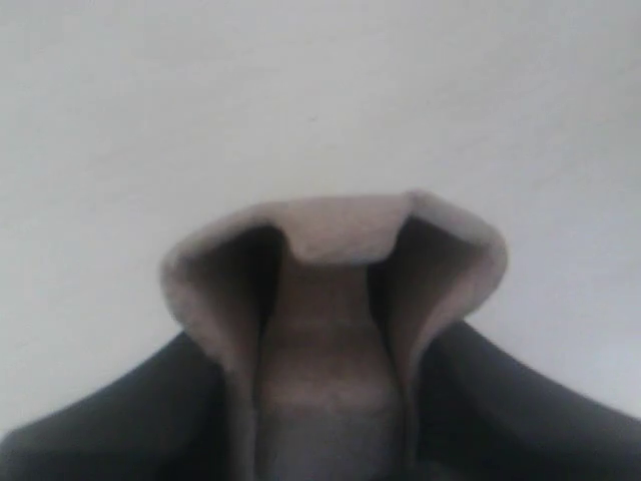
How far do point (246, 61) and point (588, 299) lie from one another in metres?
0.14

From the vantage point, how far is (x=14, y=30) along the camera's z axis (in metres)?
0.12

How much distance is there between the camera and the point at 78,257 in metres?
0.15

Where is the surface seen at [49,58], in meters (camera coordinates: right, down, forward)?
(-0.068, -0.041, 0.127)

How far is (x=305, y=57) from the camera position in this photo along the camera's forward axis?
0.14m

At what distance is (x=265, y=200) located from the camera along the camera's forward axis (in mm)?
148

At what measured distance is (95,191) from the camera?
140 mm

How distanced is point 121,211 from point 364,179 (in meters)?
0.07

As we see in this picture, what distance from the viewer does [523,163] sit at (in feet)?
0.52

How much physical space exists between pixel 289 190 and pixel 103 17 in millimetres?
66

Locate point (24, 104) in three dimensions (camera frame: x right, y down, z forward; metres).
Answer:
(-0.077, -0.030, 0.130)

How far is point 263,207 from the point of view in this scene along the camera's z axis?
14.5 cm

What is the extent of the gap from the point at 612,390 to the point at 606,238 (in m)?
0.07

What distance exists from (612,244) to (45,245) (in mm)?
183

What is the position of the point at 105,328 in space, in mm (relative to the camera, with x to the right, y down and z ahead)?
(-66, 34, 155)

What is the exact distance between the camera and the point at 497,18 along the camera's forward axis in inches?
5.56

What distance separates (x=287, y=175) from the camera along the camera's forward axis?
5.80 inches

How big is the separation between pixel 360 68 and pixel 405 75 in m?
0.01
